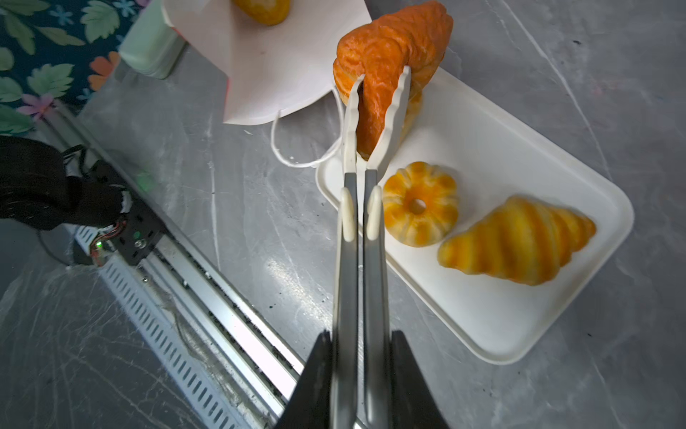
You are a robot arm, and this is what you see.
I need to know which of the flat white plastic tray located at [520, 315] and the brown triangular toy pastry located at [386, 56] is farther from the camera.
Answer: The flat white plastic tray.
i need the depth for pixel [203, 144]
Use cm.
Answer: 39.1 cm.
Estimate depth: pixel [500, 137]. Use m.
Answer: 0.295 m.
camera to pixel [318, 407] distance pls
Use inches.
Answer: 2.5 in.
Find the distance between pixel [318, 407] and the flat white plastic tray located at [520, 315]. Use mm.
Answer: 268 mm.
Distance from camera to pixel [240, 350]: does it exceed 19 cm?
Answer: Yep.
